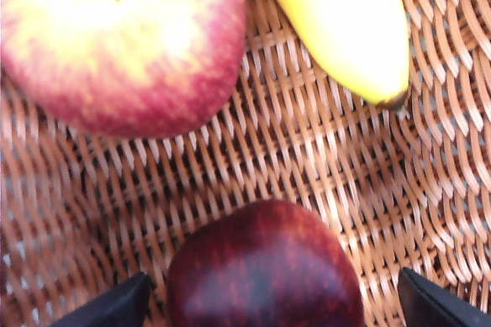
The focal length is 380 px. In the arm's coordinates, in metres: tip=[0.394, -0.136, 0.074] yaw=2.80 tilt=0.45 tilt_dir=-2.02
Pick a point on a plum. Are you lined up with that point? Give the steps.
Plum: at (265, 297)
Where the gripper would land: (278, 280)
Offset right in the image ≈ -0.005 m
Offset up in the image ≈ -0.001 m
Image right, in the arm's axes = (cos(yaw), sin(yaw)) = (cos(2.80), sin(2.80)) = (-0.942, 0.335)
Image up, in the arm's axes = (-sin(yaw), cos(yaw)) = (-0.335, -0.942)
Move = offset right · image right + offset up · image up = -0.005 · (-0.942, 0.335) + (-0.001) · (-0.335, -0.942) = (0.005, -0.001) m
Target = tip + move = (0.394, -0.136) + (0.005, -0.001) = (0.399, -0.137) m
Length of the move = √(0.005² + (-0.001)²) = 0.005 m
Lined up (within 0.02 m)? 0.005 < 0.02, so yes
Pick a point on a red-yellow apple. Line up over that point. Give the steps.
Red-yellow apple: at (118, 57)
Where the gripper would land: (278, 280)
Offset right in the image ≈ -0.040 m
Offset up in the image ≈ 0.059 m
Image right, in the arm's axes = (cos(yaw), sin(yaw)) = (cos(2.80), sin(2.80)) = (-0.942, 0.335)
Image up, in the arm's axes = (-sin(yaw), cos(yaw)) = (-0.335, -0.942)
Move = offset right · image right + offset up · image up = -0.040 · (-0.942, 0.335) + 0.059 · (-0.335, -0.942) = (0.018, -0.069) m
Target = tip + move = (0.394, -0.136) + (0.018, -0.069) = (0.412, -0.205) m
Length of the move = √(0.018² + (-0.069)²) = 0.071 m
Already lined up (within 0.02 m)? 0.071 ≥ 0.02, so no
